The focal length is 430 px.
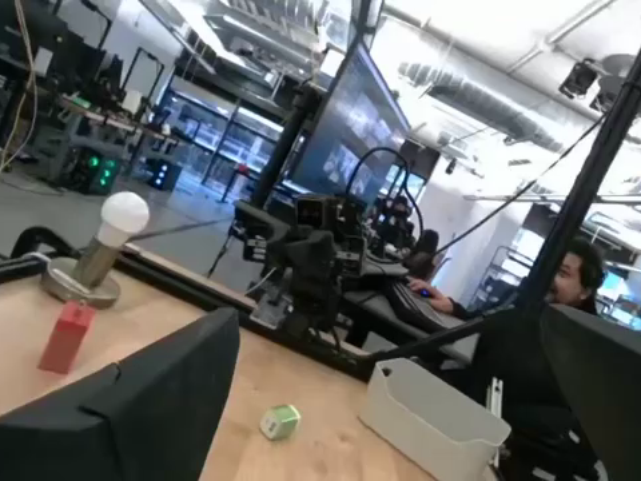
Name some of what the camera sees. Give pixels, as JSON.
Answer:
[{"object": "person", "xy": [573, 273]}]

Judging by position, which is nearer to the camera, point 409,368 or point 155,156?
point 409,368

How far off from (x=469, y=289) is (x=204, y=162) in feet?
10.601

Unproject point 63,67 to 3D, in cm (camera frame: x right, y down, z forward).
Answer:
(-209.9, -141.7, 367.1)

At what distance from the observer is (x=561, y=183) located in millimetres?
4243

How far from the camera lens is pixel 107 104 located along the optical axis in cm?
411.5

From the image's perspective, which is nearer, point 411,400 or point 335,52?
point 411,400

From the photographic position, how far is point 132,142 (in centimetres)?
446.5

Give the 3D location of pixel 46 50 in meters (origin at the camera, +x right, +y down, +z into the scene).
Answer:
(-2.150, -1.496, 3.532)

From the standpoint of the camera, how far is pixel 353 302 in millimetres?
1085

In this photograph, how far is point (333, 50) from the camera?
178.28 inches

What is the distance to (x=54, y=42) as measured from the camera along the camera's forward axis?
3.555 metres

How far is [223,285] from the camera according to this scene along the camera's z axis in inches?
34.77

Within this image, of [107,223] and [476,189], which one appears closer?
[107,223]

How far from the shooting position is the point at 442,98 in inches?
166.09

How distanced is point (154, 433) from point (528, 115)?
4.495 m

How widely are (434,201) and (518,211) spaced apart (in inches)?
35.29

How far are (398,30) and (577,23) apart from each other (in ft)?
4.982
